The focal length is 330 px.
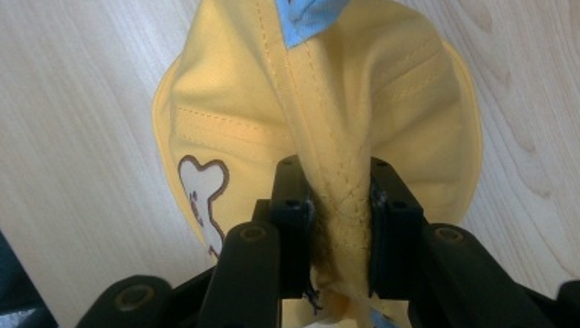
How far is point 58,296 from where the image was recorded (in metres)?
0.238

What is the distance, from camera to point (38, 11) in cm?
21.0

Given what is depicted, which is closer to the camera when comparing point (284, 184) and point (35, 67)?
point (284, 184)

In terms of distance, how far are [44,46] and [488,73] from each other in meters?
0.283

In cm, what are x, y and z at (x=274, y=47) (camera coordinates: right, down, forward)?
(-0.4, -3.0, 8.5)

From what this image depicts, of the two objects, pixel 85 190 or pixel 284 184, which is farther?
pixel 85 190

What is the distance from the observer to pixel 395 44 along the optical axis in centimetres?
11.4

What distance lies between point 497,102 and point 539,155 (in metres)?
0.047

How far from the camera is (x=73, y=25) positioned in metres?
0.211

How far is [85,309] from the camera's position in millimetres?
239

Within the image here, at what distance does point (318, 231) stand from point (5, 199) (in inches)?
9.70

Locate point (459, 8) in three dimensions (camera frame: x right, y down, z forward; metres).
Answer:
(0.106, -0.097, 0.203)

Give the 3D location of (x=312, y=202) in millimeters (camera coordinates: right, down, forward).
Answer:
(6, 10, 86)

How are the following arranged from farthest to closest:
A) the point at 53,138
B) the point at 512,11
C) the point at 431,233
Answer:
the point at 53,138 → the point at 512,11 → the point at 431,233

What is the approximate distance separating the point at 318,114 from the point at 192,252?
180 mm

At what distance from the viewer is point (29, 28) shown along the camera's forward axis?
212mm

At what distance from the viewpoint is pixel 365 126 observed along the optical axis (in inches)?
3.52

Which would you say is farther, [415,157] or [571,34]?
[571,34]

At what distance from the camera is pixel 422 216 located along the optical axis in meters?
0.076

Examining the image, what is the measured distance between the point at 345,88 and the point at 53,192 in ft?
0.741

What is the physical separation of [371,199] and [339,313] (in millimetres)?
37

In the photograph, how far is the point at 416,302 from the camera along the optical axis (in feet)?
0.246

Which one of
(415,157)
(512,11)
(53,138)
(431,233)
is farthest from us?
(53,138)
